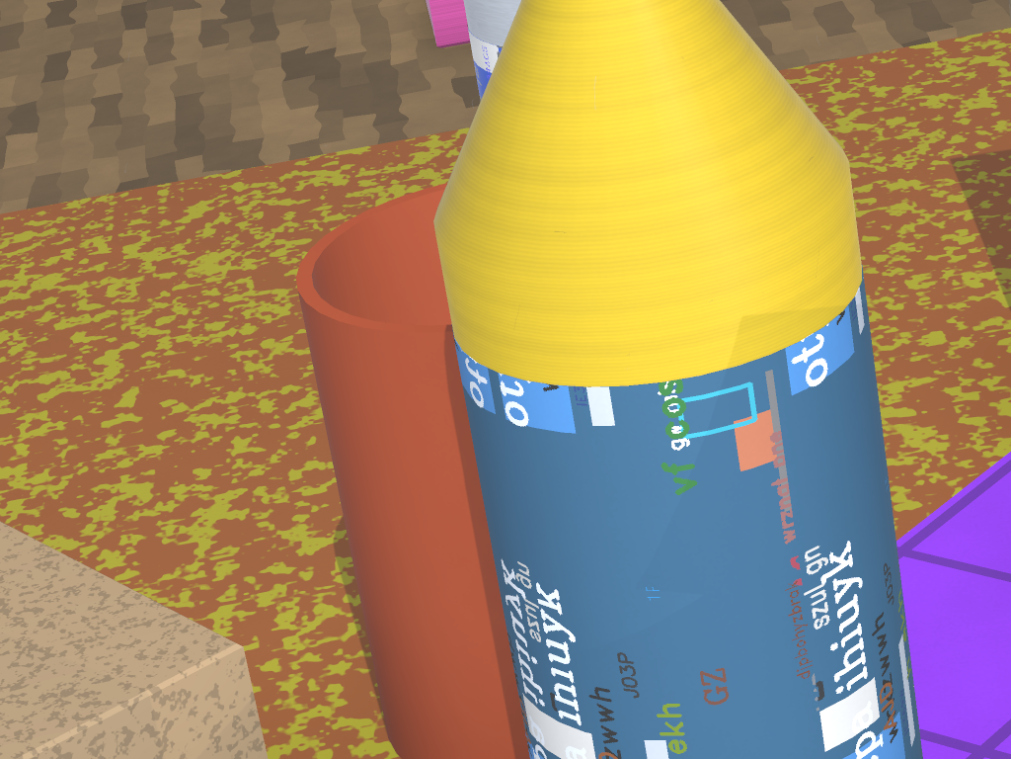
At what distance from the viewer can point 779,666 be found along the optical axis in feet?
1.783

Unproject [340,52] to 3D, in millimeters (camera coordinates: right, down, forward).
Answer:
(-174, -344, 3478)

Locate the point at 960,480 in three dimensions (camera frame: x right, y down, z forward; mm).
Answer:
(99, 22, 717)

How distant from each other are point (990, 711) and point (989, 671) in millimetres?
15

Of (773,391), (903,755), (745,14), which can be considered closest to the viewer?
(773,391)

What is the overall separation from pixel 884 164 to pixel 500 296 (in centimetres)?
38.1

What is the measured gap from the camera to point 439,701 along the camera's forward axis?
0.627 m

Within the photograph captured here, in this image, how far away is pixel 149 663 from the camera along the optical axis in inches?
24.17

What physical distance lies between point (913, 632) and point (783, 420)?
0.476ft

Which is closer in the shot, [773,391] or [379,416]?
[773,391]

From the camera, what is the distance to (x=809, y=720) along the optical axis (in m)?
0.550

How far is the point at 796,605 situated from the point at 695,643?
0.058 ft

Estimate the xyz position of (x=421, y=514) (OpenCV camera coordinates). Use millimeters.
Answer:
(-16, 25, 608)

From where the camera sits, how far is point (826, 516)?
539mm

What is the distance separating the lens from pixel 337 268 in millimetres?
637

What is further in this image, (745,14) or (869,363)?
(745,14)

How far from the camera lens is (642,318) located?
0.515 m

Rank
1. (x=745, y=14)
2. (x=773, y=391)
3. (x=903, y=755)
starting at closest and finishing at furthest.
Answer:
(x=773, y=391)
(x=903, y=755)
(x=745, y=14)

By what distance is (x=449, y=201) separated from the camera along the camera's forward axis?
0.538 m

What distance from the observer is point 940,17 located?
10.771 ft

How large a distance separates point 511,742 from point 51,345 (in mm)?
282

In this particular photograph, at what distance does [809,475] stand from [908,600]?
146mm

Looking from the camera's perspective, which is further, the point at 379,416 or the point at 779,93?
the point at 379,416
